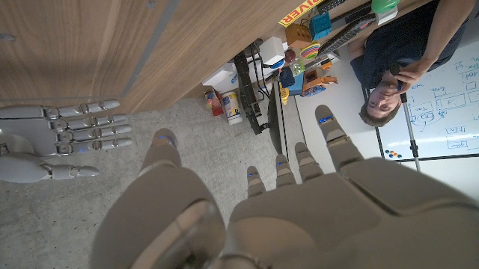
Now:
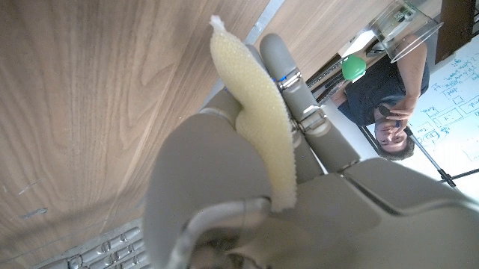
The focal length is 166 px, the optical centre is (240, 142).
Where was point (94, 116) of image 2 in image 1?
out of view
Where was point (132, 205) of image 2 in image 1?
[117, 90]
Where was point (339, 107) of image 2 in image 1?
[352, 62]
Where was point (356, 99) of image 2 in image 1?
[373, 55]
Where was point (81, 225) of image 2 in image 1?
[63, 90]
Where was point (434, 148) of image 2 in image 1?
[422, 129]
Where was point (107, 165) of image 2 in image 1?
[80, 0]
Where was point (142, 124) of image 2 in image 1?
out of view
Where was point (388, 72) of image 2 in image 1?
[419, 29]
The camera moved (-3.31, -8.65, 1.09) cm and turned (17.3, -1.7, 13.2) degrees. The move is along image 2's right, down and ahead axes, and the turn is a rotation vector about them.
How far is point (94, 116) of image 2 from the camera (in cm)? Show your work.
In image 1: out of view, so can't triangulate
Depth by eye ≈ 17.9 cm
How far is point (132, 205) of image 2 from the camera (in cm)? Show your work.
In image 1: (117, 90)
Lens distortion: small, but non-square pixels can throw off triangulation
Depth by eye ≈ 54.0 cm
